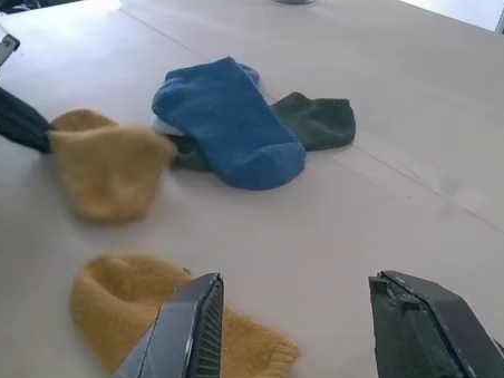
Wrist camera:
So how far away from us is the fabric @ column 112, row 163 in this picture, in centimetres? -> 33.8 cm
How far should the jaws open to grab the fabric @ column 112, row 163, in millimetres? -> 91 mm
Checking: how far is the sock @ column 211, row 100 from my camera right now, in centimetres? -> 38.2 cm
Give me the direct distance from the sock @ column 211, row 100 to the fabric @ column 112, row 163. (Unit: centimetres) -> 10.5 cm
